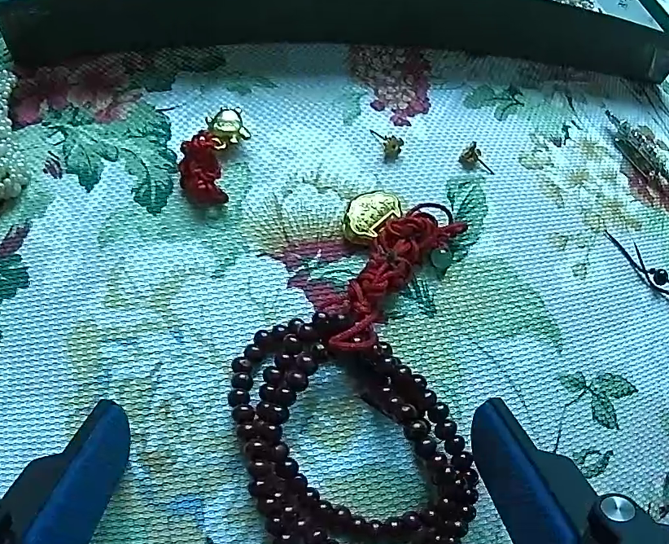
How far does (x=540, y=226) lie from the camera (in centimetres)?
16.5

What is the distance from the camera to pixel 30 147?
0.501 feet

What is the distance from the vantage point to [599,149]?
0.624 ft

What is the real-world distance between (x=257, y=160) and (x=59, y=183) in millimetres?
68

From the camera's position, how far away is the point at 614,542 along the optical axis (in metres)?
0.065

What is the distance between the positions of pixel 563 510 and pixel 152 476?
0.094 meters

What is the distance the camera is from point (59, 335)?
12.4cm

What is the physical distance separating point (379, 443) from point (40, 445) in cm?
9.0

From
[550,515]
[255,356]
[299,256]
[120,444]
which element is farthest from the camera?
[299,256]

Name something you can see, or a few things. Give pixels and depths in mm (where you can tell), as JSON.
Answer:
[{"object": "dark green tray", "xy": [327, 19], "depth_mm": 183}, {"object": "dark red bead necklace", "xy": [343, 451]}]

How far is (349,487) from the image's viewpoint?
0.118m

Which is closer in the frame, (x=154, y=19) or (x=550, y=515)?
(x=550, y=515)

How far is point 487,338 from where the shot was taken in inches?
5.59

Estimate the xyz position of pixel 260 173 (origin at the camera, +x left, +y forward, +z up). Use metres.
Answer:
(0.024, 0.158, 0.032)

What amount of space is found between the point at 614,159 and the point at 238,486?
19.2 cm

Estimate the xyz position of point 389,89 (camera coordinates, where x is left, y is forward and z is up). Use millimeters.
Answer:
(-22, 186, 71)

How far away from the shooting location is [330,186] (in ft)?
0.524

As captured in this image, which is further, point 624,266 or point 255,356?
point 624,266
